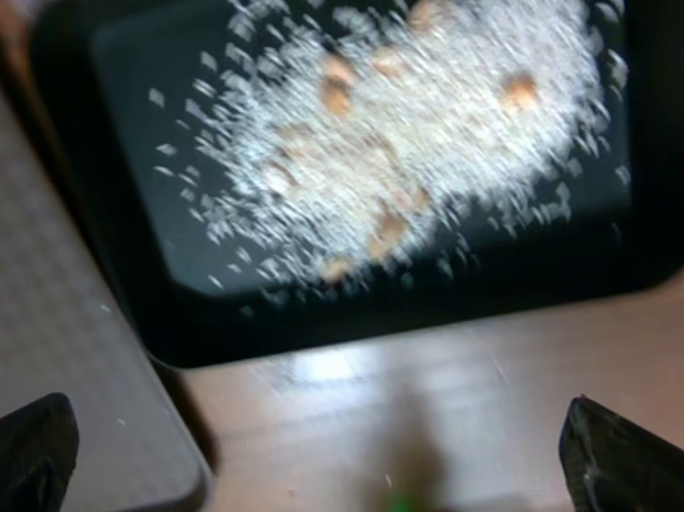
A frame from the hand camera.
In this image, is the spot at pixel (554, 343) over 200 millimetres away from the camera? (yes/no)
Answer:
yes
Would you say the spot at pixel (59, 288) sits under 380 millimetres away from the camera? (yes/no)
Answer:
yes
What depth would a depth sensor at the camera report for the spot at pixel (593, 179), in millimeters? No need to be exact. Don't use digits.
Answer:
two hundred fifty-three millimetres
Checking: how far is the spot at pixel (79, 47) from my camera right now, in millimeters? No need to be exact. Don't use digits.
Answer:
two hundred thirty-three millimetres
